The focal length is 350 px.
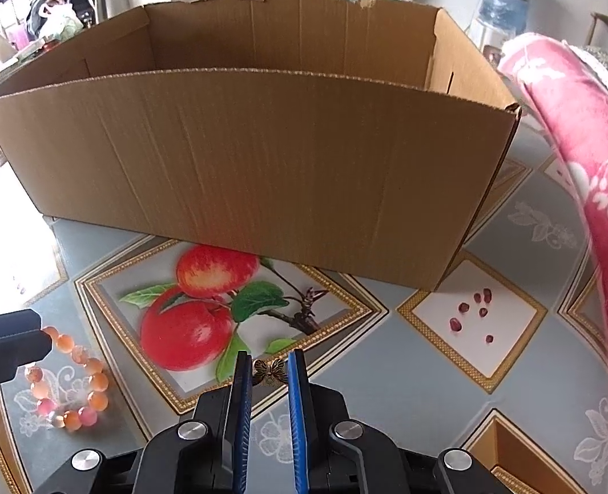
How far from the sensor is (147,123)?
135 millimetres

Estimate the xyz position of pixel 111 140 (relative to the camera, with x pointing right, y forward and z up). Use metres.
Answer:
(-0.092, 0.147, 0.054)

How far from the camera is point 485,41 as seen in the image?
1.313 m

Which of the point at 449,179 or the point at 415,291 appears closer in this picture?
the point at 449,179

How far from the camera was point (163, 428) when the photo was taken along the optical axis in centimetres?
13.2

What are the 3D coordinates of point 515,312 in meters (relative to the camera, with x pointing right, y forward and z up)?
(0.118, 0.166, -0.033)

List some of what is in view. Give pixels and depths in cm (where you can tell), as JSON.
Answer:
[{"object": "open cardboard box", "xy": [259, 143], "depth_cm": 13.4}, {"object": "bracelet", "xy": [76, 382]}, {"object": "small bronze butterfly ornament", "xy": [268, 371], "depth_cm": 15.2}]

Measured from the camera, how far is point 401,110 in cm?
10.8

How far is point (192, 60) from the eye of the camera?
311 millimetres

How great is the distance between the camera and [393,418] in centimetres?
13.7

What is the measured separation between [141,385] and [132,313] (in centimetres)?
4.3

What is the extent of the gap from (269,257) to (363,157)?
0.087 meters

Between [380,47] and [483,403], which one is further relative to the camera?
[380,47]

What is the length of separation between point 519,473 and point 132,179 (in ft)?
0.778

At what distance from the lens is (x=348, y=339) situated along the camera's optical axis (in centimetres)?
16.3

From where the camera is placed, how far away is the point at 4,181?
0.262 metres

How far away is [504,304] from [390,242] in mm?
79

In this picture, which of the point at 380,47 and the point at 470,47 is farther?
the point at 380,47
